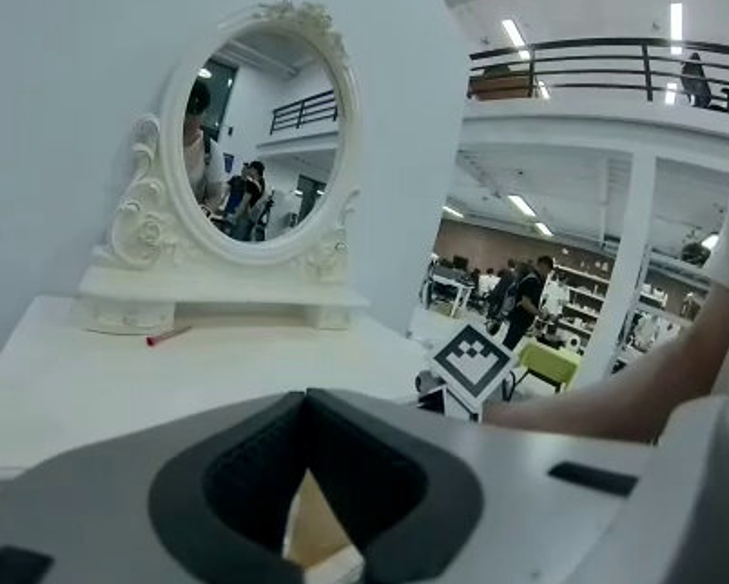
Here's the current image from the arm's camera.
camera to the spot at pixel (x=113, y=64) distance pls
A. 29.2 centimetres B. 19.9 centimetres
A
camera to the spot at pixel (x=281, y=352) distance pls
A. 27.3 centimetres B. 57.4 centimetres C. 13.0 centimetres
B
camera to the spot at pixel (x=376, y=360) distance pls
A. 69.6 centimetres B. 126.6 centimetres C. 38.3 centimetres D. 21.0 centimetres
A
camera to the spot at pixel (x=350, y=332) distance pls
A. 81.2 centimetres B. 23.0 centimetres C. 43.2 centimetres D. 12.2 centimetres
A
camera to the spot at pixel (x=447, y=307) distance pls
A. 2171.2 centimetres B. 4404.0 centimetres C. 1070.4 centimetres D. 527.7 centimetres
D
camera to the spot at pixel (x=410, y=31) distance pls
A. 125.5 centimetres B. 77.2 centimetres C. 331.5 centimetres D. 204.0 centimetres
B
